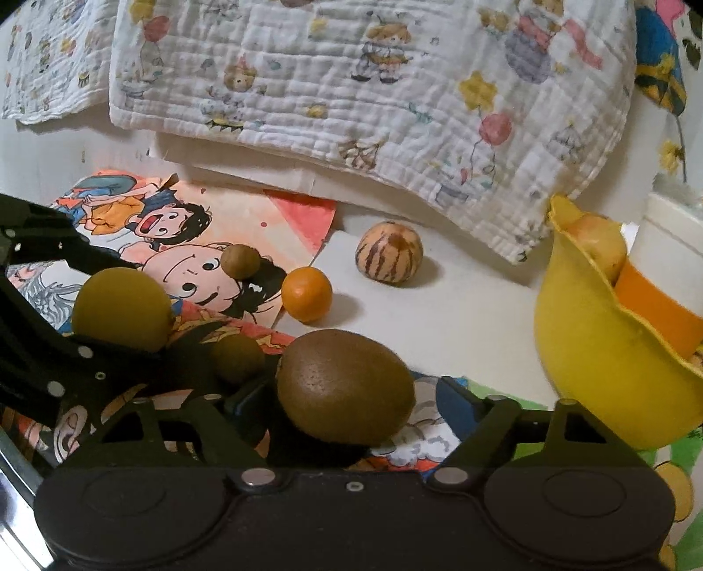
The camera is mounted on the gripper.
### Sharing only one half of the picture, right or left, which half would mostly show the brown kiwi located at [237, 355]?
left

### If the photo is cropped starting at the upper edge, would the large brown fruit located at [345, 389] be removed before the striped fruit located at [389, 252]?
no

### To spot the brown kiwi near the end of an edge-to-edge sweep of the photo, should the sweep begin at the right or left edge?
right

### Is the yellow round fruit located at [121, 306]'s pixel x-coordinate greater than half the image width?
no

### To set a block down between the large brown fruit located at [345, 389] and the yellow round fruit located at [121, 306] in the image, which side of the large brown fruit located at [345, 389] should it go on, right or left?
left

